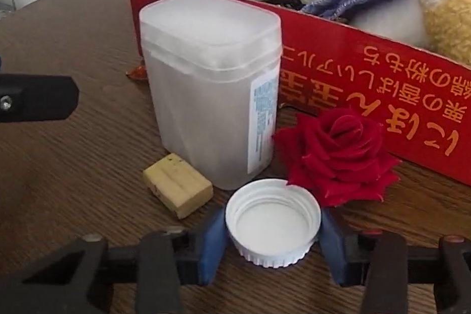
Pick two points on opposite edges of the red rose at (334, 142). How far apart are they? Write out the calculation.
Real size ≈ 4.5 cm
Opposite edges: (329, 109), (344, 203)
Size in the image = √((344 − 329)² + (203 − 109)²) = 95 px
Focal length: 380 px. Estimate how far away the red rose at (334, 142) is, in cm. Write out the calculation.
Distance from the camera = focal length × real size ÷ size in the image = 380 × 4.5 ÷ 95 = 18.0 cm
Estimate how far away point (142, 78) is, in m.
0.260
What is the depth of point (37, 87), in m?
0.124
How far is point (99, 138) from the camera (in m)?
0.215
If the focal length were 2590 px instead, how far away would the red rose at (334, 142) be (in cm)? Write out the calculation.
Distance from the camera = focal length × real size ÷ size in the image = 2590 × 4.5 ÷ 95 = 122.7 cm
